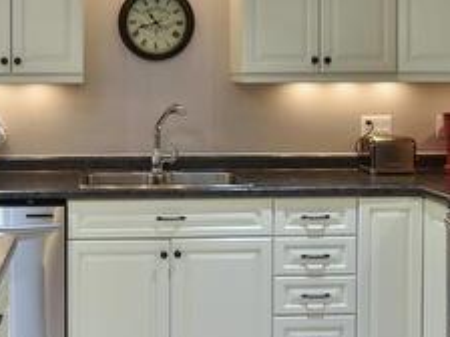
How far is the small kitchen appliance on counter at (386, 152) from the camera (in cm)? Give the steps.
Opposite edges: (357, 153), (416, 155)
Physical size ≈ 30.5 cm
Size in the image = √((416 - 357)² + (155 - 153)²) = 59 px
Focal length ≈ 670 px
Distance = focal length × physical size / size in the image = 670 × 30.5 / 59 = 346.4 cm
